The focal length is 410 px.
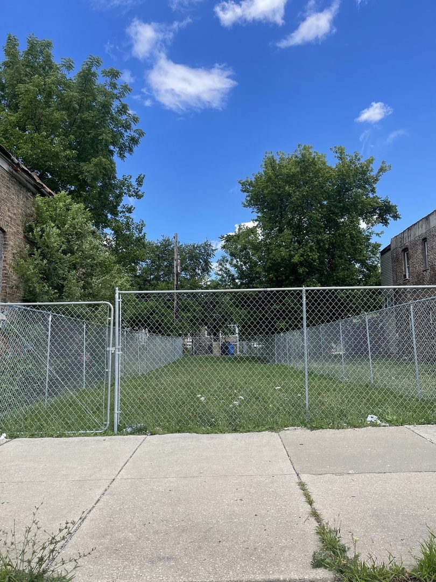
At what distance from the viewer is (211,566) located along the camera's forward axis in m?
2.53

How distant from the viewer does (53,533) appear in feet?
9.64

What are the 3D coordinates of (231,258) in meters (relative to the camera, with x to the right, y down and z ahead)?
(0.94, -2.22, 28.25)

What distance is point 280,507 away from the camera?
3283mm

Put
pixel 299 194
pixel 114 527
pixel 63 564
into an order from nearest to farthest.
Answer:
1. pixel 63 564
2. pixel 114 527
3. pixel 299 194

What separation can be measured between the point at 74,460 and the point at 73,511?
4.74 feet

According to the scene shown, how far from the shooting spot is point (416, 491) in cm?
352

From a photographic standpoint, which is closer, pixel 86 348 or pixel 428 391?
pixel 428 391

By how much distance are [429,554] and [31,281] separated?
9.33 meters

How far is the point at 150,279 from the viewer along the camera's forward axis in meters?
55.5

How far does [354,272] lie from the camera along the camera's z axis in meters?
26.1

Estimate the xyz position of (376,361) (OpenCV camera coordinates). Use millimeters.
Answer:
(4029, 1786, 10539)

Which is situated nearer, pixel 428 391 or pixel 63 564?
pixel 63 564

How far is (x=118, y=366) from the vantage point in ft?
19.1

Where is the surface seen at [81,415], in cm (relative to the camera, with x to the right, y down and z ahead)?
(-227, 206, 687)

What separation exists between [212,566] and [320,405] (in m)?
4.68

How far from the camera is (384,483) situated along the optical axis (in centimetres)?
371

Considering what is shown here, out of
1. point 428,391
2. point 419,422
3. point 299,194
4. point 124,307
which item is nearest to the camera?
point 419,422

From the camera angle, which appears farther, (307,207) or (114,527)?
(307,207)

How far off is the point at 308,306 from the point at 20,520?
1798cm

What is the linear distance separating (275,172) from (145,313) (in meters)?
17.2

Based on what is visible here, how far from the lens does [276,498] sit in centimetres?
345

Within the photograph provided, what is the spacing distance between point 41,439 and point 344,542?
434cm
